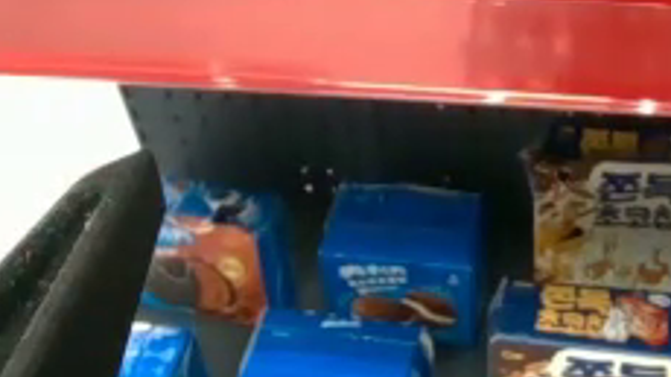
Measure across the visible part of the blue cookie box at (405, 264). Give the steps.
True span ≈ 10.9 cm
Opposite edges: (319, 264), (479, 264)
Span in pixels = 479 - 319 = 160 px
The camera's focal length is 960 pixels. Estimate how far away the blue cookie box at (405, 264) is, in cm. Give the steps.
Depth = focal length × true span / span in pixels = 960 × 10.9 / 160 = 65.4 cm
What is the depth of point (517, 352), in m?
0.511
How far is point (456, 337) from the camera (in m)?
0.676
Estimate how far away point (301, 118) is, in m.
0.771
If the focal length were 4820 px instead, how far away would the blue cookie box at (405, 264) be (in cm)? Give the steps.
Depth = focal length × true span / span in pixels = 4820 × 10.9 / 160 = 328.4 cm
